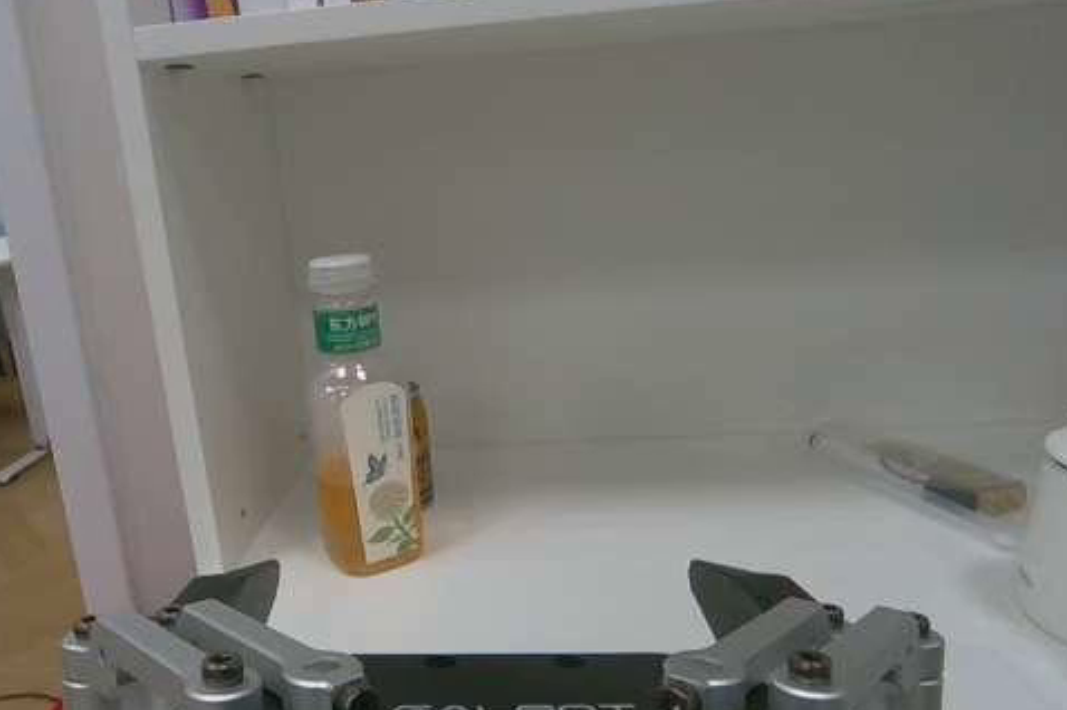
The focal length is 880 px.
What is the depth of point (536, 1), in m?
0.458
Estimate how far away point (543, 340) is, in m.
0.754
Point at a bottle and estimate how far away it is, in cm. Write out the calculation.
Pixel: (371, 519)
Endpoints: (344, 254), (375, 572)
Apparent size = √((375 - 344)² + (572 - 254)²) = 320 px
True size ≈ 20.5 cm
Distance from the camera = focal length × true size / apparent size = 880 × 20.5 / 320 = 56.4 cm
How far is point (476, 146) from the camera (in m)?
0.715
